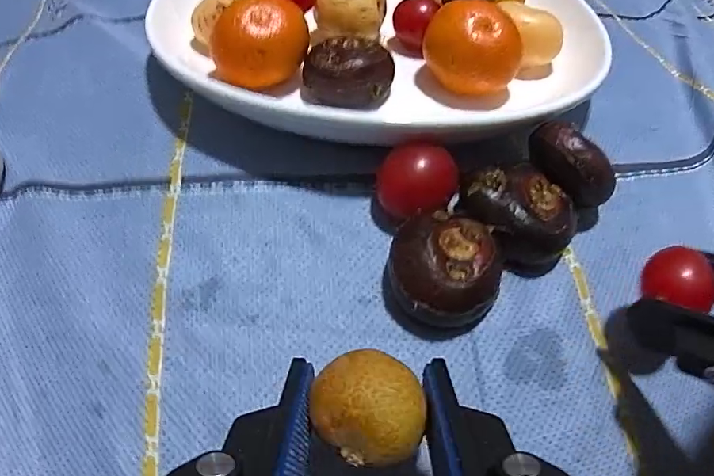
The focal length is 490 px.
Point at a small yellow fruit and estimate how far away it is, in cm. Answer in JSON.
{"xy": [366, 403], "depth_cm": 10.1}
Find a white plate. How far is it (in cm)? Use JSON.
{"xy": [463, 120], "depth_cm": 16.7}
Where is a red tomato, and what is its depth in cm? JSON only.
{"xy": [679, 274], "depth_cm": 13.4}
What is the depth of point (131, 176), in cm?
19.4
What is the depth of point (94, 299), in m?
0.16
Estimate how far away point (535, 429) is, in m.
0.14
